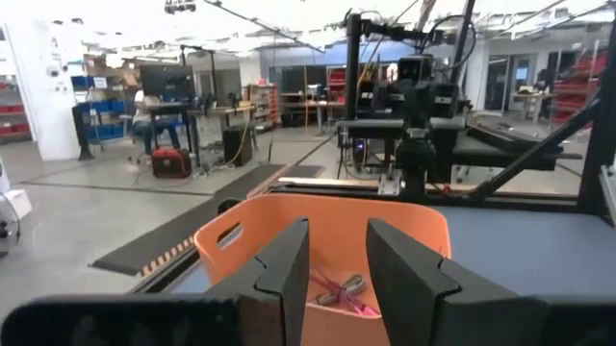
The gripper's vertical error to the bin at pixel (241,235), expressed in its own frame, is 176 millimetres down.
Seen from the wrist camera, the bin at pixel (241,235) is offset from the fingertips by 110 millimetres left.
Along the gripper's pointing direction, the bin at pixel (241,235) lies ahead of the fingertips by 291 millimetres.
